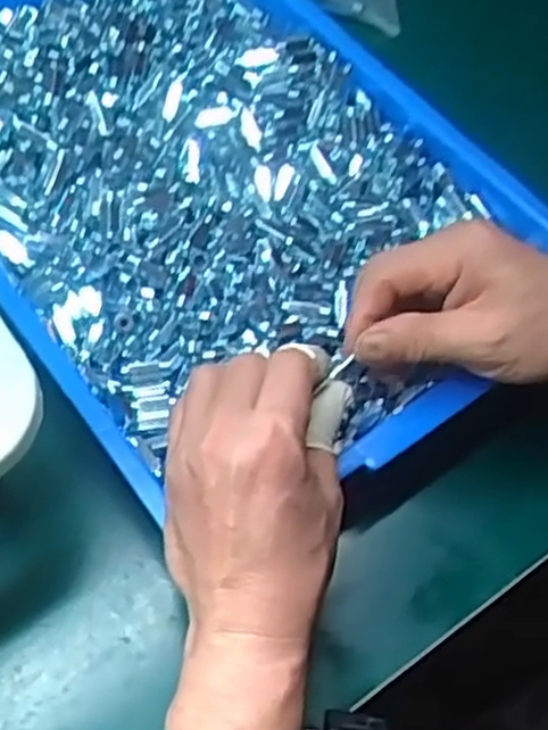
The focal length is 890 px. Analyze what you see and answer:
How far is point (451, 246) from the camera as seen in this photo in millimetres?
434

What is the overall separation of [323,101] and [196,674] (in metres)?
0.376

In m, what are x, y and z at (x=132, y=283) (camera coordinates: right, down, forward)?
(-0.081, -0.046, 0.517)

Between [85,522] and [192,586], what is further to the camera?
[85,522]

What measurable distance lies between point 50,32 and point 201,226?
18.9 centimetres

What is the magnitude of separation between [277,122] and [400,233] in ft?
0.338

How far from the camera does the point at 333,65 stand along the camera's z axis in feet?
1.971

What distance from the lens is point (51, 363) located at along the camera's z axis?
0.472 m

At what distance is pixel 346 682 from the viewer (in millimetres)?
433

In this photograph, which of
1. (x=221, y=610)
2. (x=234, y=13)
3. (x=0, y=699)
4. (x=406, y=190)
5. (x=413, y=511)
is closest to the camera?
(x=221, y=610)

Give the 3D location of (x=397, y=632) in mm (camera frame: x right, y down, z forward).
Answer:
(63, 137, 451)

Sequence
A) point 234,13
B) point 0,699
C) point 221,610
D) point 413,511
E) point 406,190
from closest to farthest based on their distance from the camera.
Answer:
point 221,610 → point 0,699 → point 413,511 → point 406,190 → point 234,13

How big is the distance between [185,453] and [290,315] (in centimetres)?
14.0

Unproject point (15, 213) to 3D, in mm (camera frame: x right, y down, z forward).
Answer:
(-150, -88, 522)

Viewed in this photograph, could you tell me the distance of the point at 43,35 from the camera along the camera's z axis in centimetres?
60.4

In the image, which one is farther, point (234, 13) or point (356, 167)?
point (234, 13)

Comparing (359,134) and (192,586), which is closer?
(192,586)

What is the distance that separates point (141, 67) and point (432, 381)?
10.34 inches

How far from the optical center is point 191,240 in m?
0.524

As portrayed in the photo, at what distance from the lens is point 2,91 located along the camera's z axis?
21.63 inches

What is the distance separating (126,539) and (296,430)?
0.137m

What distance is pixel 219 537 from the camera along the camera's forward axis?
376 mm

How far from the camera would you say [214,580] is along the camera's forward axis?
37.9 centimetres
